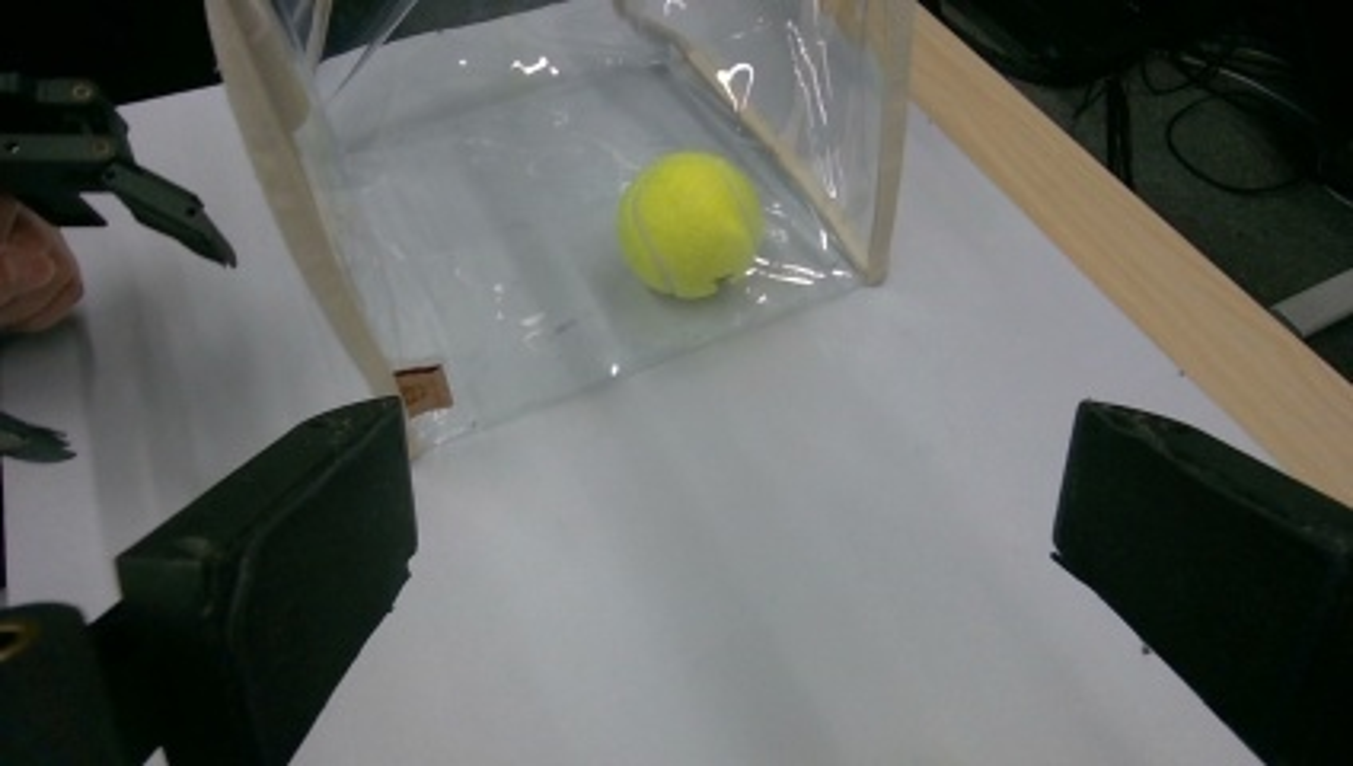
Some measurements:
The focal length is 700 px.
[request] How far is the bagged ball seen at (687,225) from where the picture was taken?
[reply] It's 11.7 in away.
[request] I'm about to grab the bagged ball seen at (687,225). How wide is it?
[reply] About 2.5 in across.
